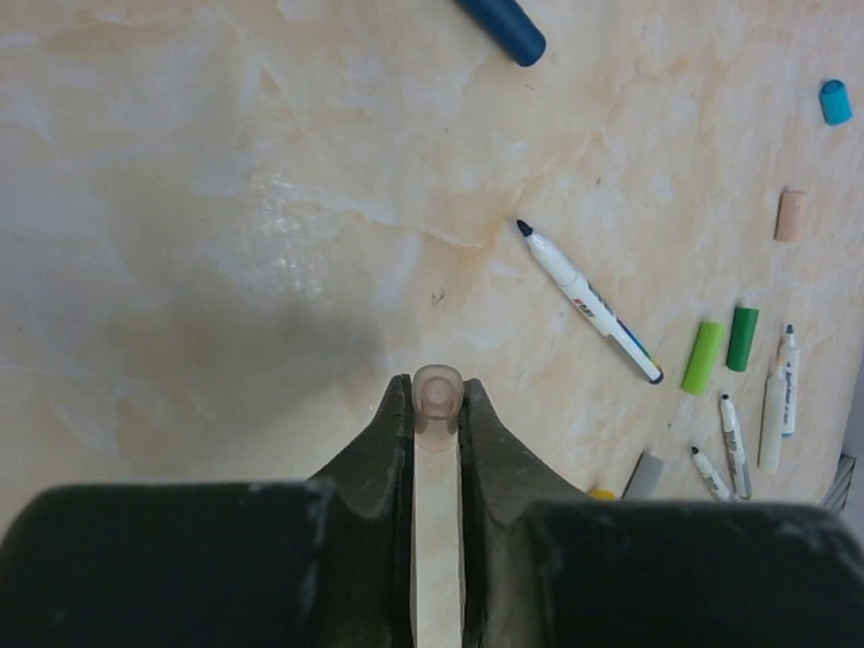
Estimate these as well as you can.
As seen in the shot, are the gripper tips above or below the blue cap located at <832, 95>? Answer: In the shot, the gripper tips are below the blue cap located at <832, 95>.
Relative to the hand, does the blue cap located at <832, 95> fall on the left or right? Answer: Right.
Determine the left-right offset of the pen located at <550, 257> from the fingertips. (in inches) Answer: 1.5 in to the right, more or less.
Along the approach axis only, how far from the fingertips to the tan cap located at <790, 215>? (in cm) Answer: About 18.2 cm.
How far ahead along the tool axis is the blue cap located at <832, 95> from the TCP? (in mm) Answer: It's 233 mm.
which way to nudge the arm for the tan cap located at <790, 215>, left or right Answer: Looks like right.
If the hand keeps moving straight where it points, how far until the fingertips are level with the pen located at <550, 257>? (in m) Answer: The pen located at <550, 257>: 0.060 m.
